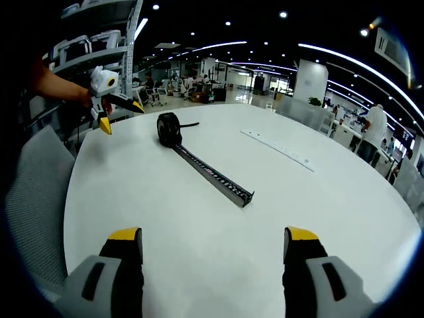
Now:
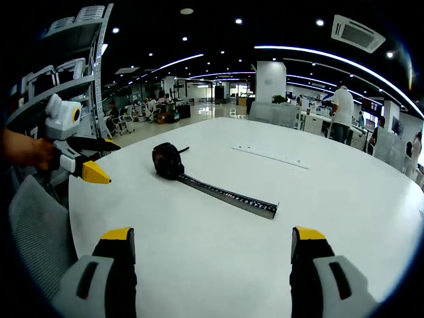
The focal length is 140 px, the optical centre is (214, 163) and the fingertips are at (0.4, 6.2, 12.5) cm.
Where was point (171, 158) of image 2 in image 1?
[170, 126]
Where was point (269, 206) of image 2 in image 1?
[243, 193]
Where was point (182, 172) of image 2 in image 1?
[179, 142]
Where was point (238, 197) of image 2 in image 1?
[217, 174]
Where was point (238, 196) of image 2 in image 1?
[217, 174]
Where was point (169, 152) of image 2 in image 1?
[170, 120]
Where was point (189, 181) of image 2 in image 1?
[181, 151]
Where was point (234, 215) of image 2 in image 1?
[210, 193]
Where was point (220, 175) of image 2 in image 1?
[218, 154]
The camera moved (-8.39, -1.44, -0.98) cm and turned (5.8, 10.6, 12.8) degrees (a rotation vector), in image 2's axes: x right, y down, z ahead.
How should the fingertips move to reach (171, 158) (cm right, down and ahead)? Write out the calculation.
Match in image 1: (170, 126)
Lens distortion: too large to triangulate
Depth by eye: about 32.9 cm
Right of the camera: about -10.3 cm
Down from the camera: about -1.4 cm
Offset = (right, down, depth) - fingertips = (-10.3, -1.4, 32.9) - (0.4, 6.2, 12.5) = (-10.7, -7.6, 20.4) cm
Would the fingertips close on that exact spot? no
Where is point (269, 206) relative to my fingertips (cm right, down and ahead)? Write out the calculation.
Match in image 1: (243, 193)
Lens distortion: too large to triangulate
Depth by eye: about 23.9 cm
Right of the camera: about 10.3 cm
Down from the camera: about 8.1 cm
Offset = (right, down, depth) - fingertips = (10.3, 8.1, 23.9) - (0.4, 6.2, 12.5) = (9.9, 1.9, 11.4) cm
Would the fingertips close on that exact spot? no
